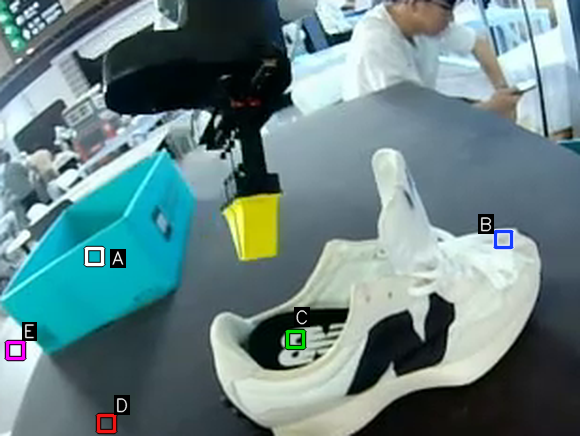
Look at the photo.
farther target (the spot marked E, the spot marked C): spot marked E
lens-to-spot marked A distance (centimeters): 53.3
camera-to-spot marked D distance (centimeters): 38.8
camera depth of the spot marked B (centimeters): 29.5
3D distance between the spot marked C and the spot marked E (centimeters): 345.6
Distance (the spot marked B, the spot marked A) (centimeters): 52.0
